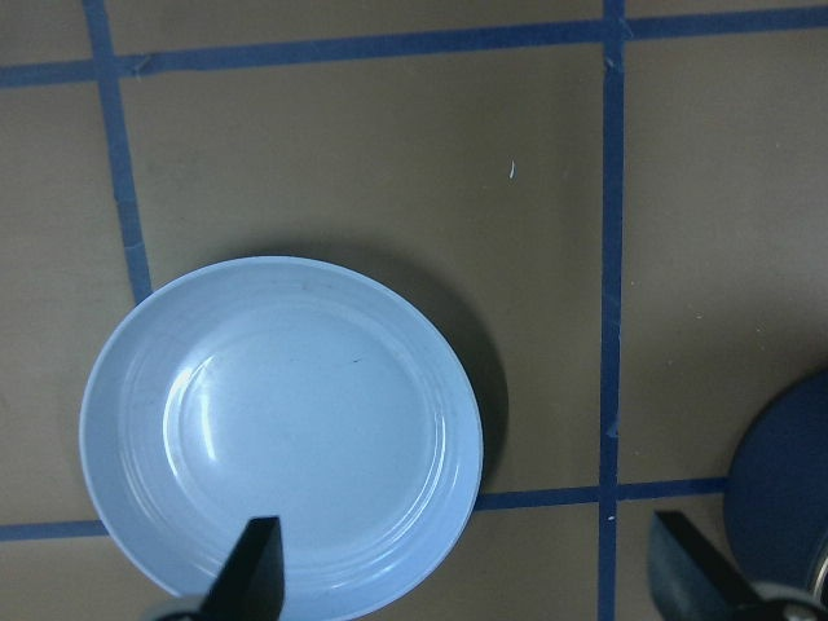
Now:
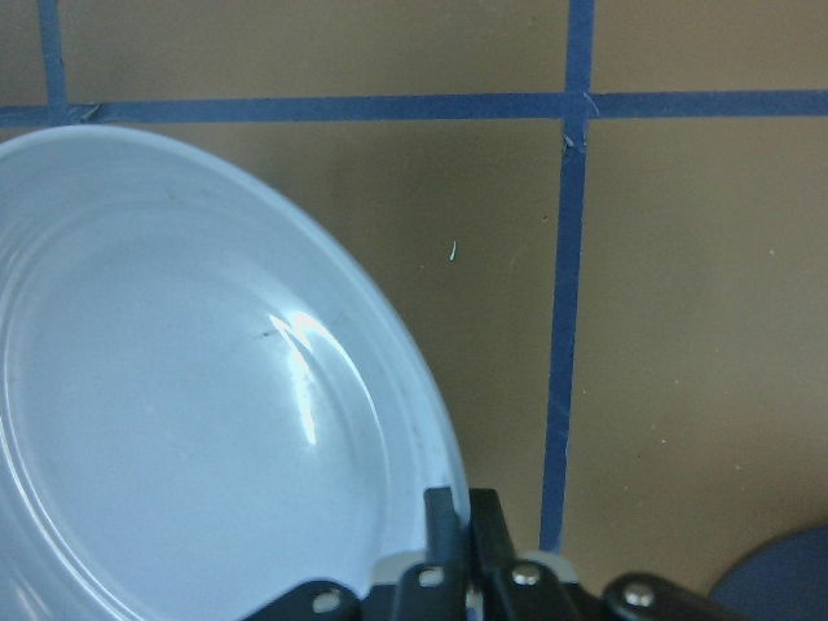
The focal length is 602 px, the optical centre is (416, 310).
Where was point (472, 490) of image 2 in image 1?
on the gripper
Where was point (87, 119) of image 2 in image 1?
[139, 69]
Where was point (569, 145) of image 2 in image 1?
[610, 66]
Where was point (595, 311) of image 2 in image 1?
[638, 211]
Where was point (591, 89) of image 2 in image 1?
[626, 15]
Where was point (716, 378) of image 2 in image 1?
[738, 257]
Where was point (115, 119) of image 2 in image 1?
[171, 74]
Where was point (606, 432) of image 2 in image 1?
[651, 316]
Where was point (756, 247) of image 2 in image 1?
[764, 143]
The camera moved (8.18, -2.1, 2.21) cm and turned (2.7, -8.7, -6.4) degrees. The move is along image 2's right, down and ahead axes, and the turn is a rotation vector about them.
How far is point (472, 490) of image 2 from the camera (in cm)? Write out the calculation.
Same point in image 1: it moves with the camera, so can't triangulate
Depth ≈ 15.6 cm
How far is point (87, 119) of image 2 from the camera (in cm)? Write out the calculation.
Same point in image 1: (139, 69)
Lens distortion: small
With the camera's turn undone = (139, 69) rotated by (-2.7, 8.7, 6.4) degrees = (271, 90)
Shift in x = 271 - 87 = 184 px
Pixels from centre = 271 - 416 = -145 px
Depth = (focal length * move right - pixels from centre * move ahead) / shift = (602 * 8.18 - (-145) * 2.21) / 184 = (4924.36 - (-320.45)) / 184 = 5244.81 / 184 = 28.5 cm
